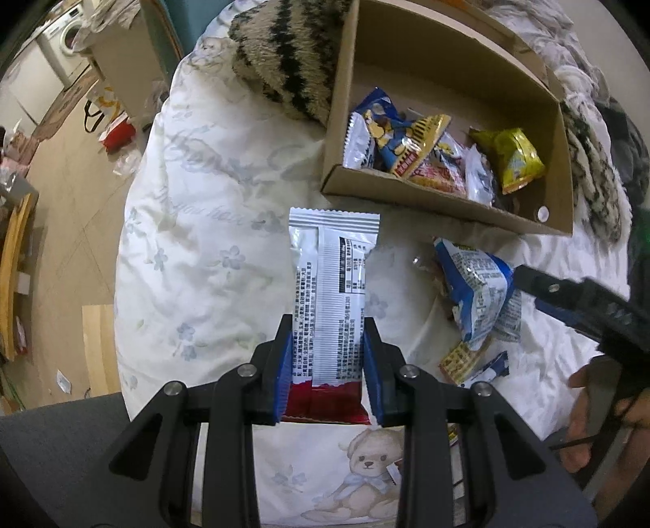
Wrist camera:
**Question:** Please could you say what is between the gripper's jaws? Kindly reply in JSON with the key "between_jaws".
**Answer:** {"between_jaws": "a white and red snack wrapper with printed text"}

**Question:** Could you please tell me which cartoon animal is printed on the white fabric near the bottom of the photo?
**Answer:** A teddy bear

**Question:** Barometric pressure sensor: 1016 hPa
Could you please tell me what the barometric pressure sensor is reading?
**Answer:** 1016 hPa

**Question:** The spot at <233, 223>: how much farther than the white wrapper located at <333, 293>? Give it in cm. Reply in plain English.
**Answer:** From the viewpoint, the spot at <233, 223> is farther than the white wrapper located at <333, 293> by approximately 10.5 cm.

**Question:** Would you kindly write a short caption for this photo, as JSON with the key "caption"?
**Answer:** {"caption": "A gripper over a white sheet with packaged snacks and an open cardboard box"}

